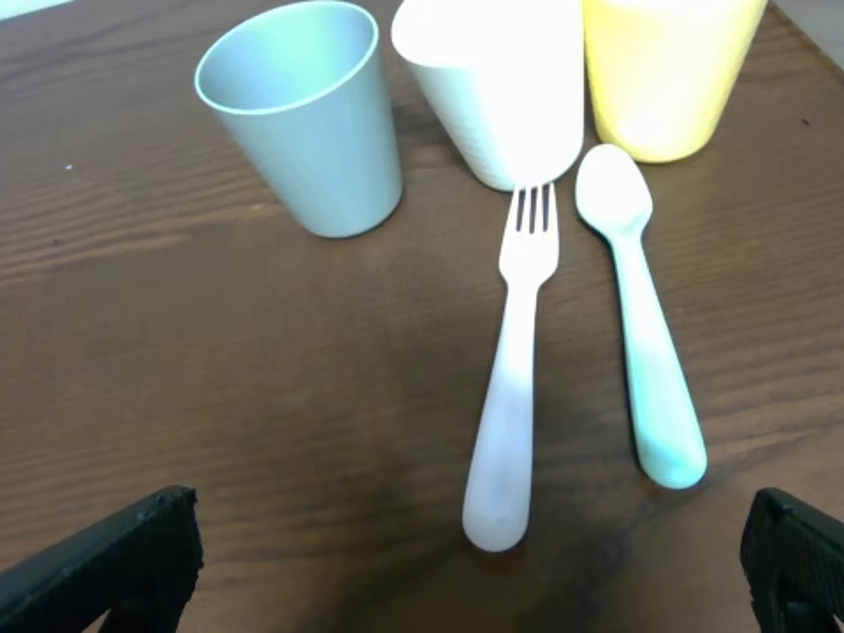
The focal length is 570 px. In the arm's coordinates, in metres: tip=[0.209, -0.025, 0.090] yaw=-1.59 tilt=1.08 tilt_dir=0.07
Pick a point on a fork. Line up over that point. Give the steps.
Fork: at (500, 480)
Where the gripper would land: (506, 613)
Offset right in the image ≈ -0.001 m
Offset up in the image ≈ 0.039 m
Image right, in the arm's axes = (cos(yaw), sin(yaw)) = (cos(-1.59), sin(-1.59)) = (-0.019, -1.000)
Image up, in the arm's axes = (-sin(yaw), cos(yaw)) = (1.000, -0.019)
Move = offset right · image right + offset up · image up = -0.001 · (-0.019, -1.000) + 0.039 · (1.000, -0.019) = (0.039, 0.000) m
New position = tip + move = (0.209, -0.025) + (0.039, 0.000) = (0.248, -0.025) m
Distance to move = √(0.039² + 0.000²) = 0.039 m
Already lined up (within 0.02 m)? 0.039 ≥ 0.02, so no
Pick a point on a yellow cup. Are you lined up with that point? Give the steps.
Yellow cup: at (663, 44)
Where the gripper would land: (506, 613)
Offset right in the image ≈ 0.071 m
Offset up in the image ≈ 0.184 m
Image right, in the arm's axes = (cos(yaw), sin(yaw)) = (cos(-1.59), sin(-1.59)) = (-0.019, -1.000)
Image up, in the arm's axes = (-sin(yaw), cos(yaw)) = (1.000, -0.019)
Move = offset right · image right + offset up · image up = 0.071 · (-0.019, -1.000) + 0.184 · (1.000, -0.019) = (0.183, -0.074) m
New position = tip + move = (0.209, -0.025) + (0.183, -0.074) = (0.392, -0.099) m
Distance to move = √(0.183² + (-0.074)²) = 0.197 m
Lined up (within 0.02 m)? 0.197 ≥ 0.02, so no
